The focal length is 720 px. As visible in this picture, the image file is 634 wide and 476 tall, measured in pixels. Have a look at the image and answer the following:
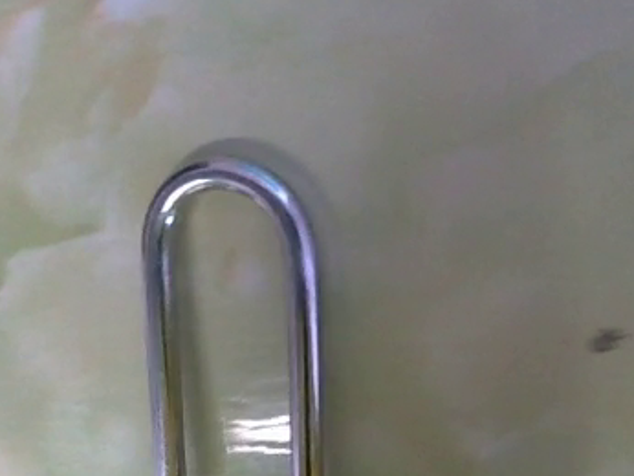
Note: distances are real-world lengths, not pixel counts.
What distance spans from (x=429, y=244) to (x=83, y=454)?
2.70 inches

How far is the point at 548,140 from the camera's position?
7.5 cm

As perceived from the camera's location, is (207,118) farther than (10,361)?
No

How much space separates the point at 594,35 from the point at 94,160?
6.5 cm

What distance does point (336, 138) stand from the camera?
8.4 centimetres

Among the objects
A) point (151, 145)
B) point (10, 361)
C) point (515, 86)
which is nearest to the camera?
point (515, 86)

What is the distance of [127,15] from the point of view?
3.60 inches

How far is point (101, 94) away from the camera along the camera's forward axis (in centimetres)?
9.6

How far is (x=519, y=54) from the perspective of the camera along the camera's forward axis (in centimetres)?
7.4

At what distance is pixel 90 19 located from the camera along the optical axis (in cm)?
9.4

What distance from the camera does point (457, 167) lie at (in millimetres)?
80

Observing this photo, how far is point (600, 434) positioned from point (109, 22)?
0.256 feet

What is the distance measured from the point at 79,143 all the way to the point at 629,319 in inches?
2.88

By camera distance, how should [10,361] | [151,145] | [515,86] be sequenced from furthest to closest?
1. [10,361]
2. [151,145]
3. [515,86]

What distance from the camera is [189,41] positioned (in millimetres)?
89

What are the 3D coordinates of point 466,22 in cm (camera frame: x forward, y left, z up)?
(7.5, -1.6, 2.2)

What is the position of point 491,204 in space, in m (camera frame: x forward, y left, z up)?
(0.079, -0.020, 0.004)

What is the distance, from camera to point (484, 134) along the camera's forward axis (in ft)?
0.254

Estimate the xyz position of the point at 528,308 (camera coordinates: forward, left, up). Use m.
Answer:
(0.080, -0.024, -0.008)

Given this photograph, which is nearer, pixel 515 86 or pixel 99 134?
pixel 515 86

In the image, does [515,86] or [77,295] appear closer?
[515,86]
